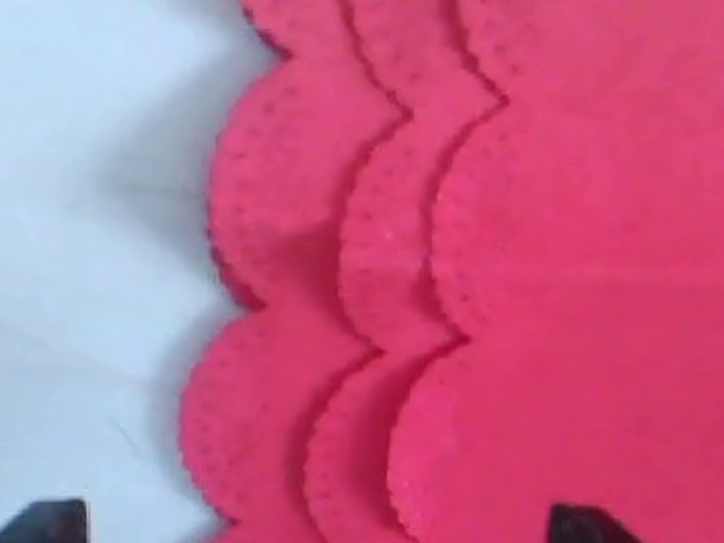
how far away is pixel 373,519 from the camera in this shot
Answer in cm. 16 centimeters.
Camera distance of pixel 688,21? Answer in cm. 15 centimeters.
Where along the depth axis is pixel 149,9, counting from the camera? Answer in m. 0.13 meters.
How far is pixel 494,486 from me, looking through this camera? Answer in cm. 16 centimeters.
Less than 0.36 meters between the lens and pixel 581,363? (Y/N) Y.
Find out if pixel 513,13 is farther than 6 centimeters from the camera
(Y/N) Y.
